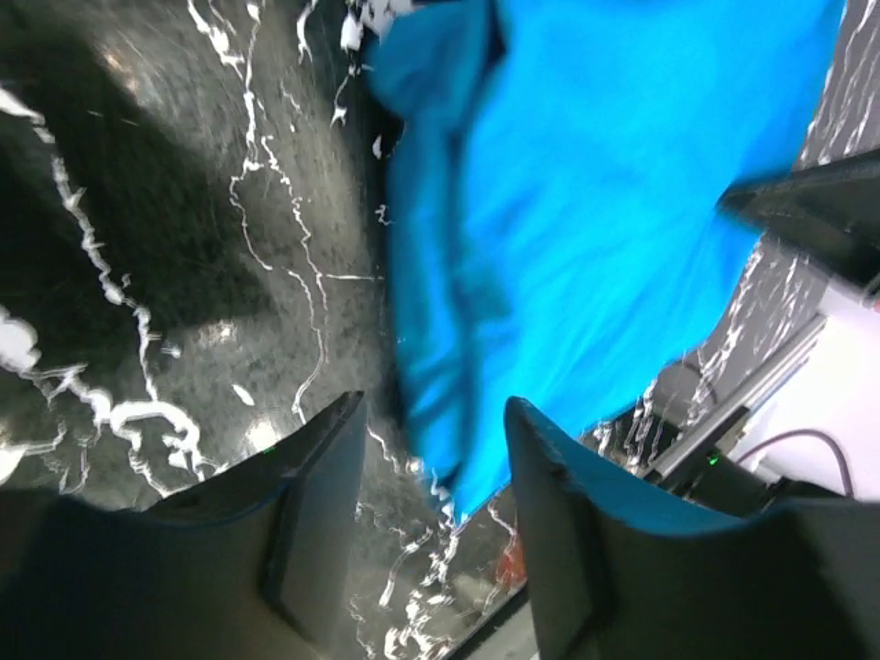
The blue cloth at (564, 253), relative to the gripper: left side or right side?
right

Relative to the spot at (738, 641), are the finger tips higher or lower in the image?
higher

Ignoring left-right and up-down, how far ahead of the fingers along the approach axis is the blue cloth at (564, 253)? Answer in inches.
2.6

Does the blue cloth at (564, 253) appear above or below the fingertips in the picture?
above

